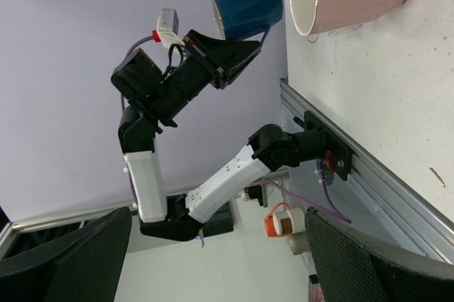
(1) What's the lateral misalignment of the blue mug relative to the jaws?
[1] right 1.7 in [2] left 1.7 in
Solution: [1] right 1.7 in
(2) Going 20 in along the direction the fingers point: short of the pale pink cup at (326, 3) still?
[1] No [2] Yes
Solution: [1] No
(3) In the left-right direction, how far is the pale pink cup from the fingers?
[1] left 4.3 in [2] right 4.3 in
Solution: [2] right 4.3 in
(4) Approach-axis distance from fingertips to the blue mug, please.
[1] 16.0 in [2] 36.3 in [3] 10.6 in [4] 24.1 in
Solution: [1] 16.0 in
